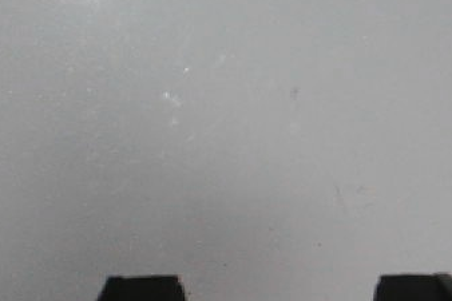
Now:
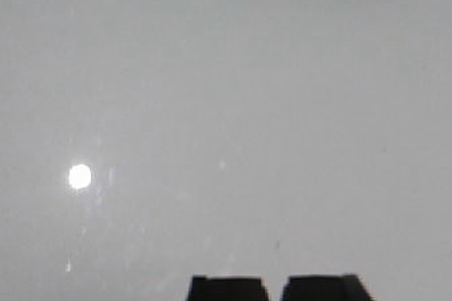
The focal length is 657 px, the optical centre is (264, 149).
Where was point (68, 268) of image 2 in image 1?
[56, 115]
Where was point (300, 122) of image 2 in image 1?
out of view
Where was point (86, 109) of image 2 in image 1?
out of view
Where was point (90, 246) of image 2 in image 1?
[80, 91]
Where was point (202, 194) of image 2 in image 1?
[207, 31]
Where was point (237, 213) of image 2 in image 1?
[248, 54]
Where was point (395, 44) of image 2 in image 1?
out of view
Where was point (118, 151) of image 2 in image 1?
out of view
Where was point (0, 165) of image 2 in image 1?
out of view
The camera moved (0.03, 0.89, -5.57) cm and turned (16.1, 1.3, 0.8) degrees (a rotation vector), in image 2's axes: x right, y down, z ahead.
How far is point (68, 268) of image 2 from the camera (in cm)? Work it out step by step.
Match in image 1: (56, 115)
Lens distortion: small
With the camera's turn undone = (56, 115) rotated by (-16.1, -1.3, -0.8) degrees = (35, 306)
Shift in y = 306 − 268 = 38 px
Pixels from centre = 306 − 149 = 157 px
Depth = (focal length × move down − pixels from centre × move ahead) ÷ shift = (657 × 0.89 − 157 × (-5.57)) ÷ 38 = (584.73 − (-874.49)) ÷ 38 = 1459.22 ÷ 38 = 38.4 cm
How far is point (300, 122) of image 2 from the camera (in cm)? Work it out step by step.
Match in image 1: out of view, so can't triangulate
Depth ≈ 45.6 cm
